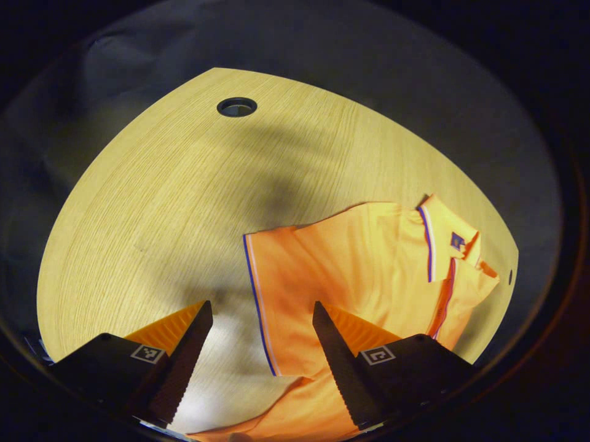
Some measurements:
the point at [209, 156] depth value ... 182 mm
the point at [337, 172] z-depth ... 205 mm
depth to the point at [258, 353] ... 134 mm
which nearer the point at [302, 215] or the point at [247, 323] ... the point at [247, 323]
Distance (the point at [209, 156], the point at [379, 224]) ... 196 mm
